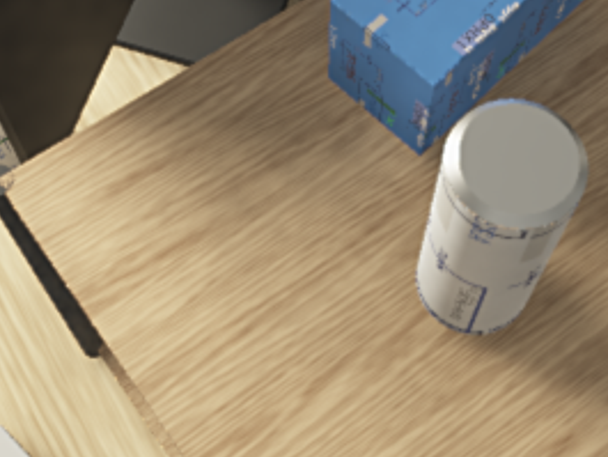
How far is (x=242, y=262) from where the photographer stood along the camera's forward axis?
544 mm

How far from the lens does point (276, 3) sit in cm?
90.9

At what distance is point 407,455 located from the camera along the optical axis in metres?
0.51

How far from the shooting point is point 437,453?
50.9cm

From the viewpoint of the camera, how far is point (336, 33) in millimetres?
537

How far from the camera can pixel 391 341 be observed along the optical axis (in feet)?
1.74

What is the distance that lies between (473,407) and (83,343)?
1.121 ft

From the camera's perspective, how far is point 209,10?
90.7 cm

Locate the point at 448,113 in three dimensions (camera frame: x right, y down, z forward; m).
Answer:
(0.069, -0.055, 0.550)

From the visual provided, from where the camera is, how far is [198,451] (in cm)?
51.1

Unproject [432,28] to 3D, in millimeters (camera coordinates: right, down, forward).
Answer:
(57, -89, 511)
